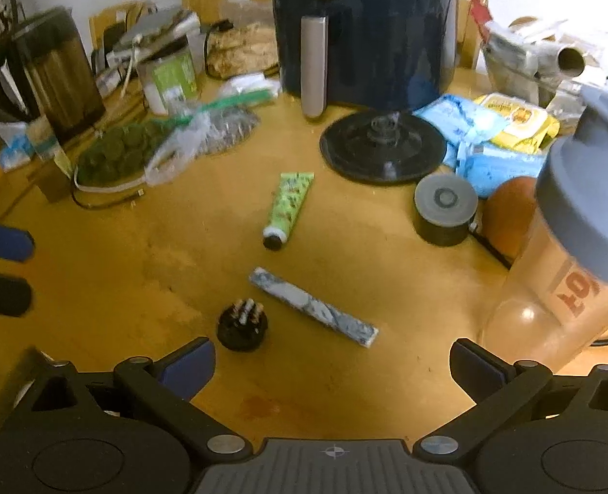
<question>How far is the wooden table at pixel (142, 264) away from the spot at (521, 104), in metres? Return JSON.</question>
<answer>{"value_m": 0.483}</answer>
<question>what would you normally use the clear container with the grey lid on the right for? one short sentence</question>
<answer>It's normally used to hold a drink or other contents under a lid.</answer>
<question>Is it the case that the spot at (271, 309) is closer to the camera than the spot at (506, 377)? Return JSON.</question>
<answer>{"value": false}</answer>
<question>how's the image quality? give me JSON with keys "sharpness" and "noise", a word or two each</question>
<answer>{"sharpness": "slightly soft", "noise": "grainy"}</answer>
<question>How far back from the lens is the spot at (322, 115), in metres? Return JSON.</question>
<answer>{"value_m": 0.456}</answer>
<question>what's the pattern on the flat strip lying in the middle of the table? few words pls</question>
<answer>grey and white marbled</answer>
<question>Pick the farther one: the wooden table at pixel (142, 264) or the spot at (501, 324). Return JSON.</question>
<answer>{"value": "wooden table at pixel (142, 264)"}</answer>
